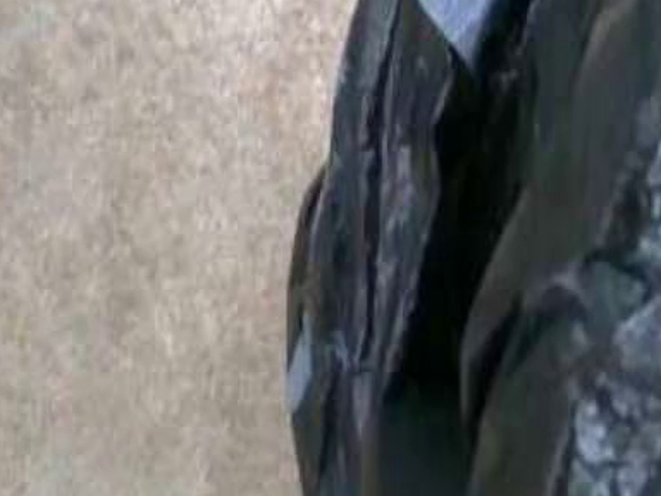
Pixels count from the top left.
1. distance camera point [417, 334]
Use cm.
11.5
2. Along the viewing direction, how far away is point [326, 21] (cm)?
47.7
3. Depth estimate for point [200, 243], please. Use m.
0.424
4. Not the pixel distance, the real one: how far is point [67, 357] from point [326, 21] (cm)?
19.6
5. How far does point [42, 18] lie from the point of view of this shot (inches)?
16.0
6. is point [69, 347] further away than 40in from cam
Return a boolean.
False
